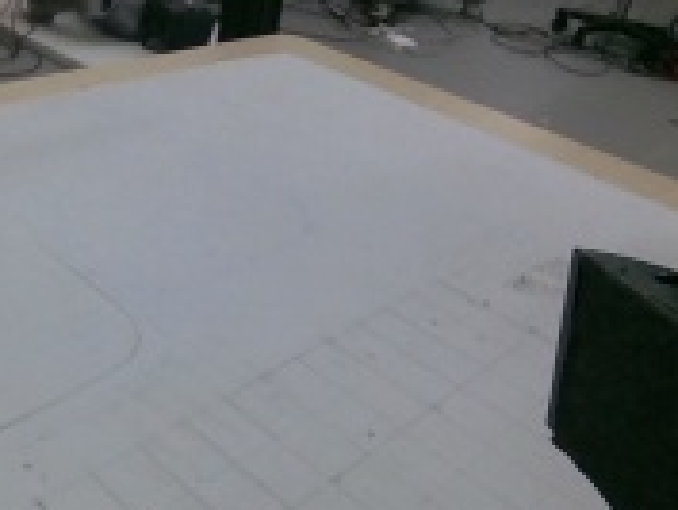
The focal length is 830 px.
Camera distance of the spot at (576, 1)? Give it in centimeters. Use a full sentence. From the lens, the spot at (576, 1) is about 428.5 cm away.
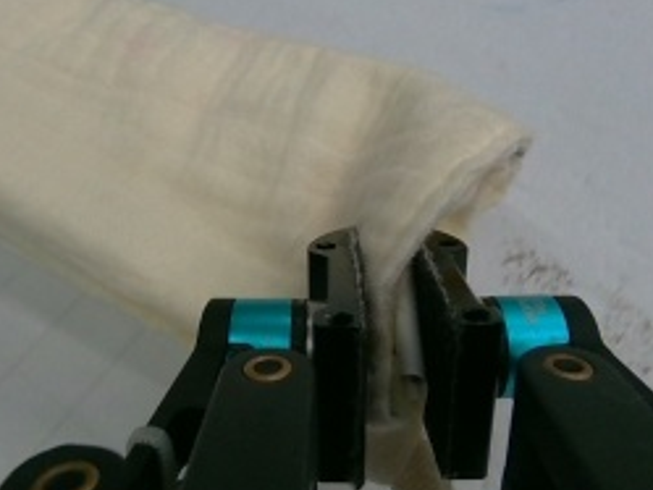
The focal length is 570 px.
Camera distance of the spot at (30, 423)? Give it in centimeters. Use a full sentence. From the lens, the spot at (30, 423) is about 12.9 cm away.
